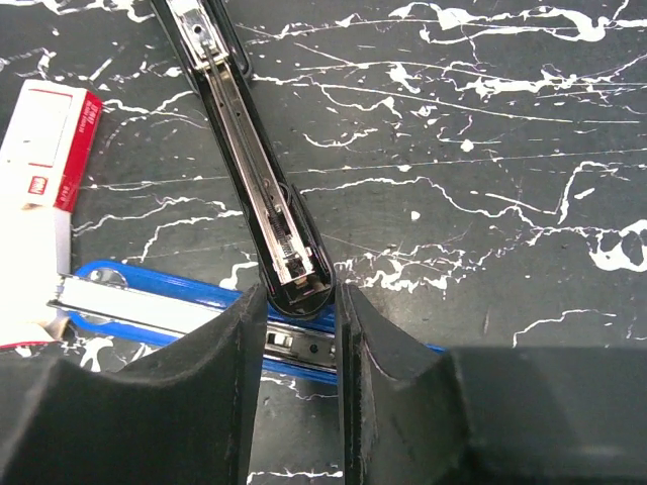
I'm wondering how far pixel (105, 173) is from pixel (308, 396).
a: 0.165 meters
b: 0.351 meters
a
what is distance of pixel (445, 151) to the camera
a: 0.117 meters
b: 0.214 meters
c: 0.063 meters
b
If you stretched a string from pixel (134, 176) straight to pixel (530, 271), how long would it be?
a: 0.217 meters
b: 0.333 meters
c: 0.092 meters
d: 0.141 meters
a
Given pixel (285, 210) and pixel (530, 271), return the one farther from the camera.
a: pixel (285, 210)
b: pixel (530, 271)
b
How far from the camera would you say pixel (308, 396) is?
a: 0.390 meters
b: 0.193 meters
c: 0.789 meters
d: 1.593 meters
b
Pixel (285, 210) from pixel (445, 151), distance?
a: 0.188 meters
b: 0.102 meters
b
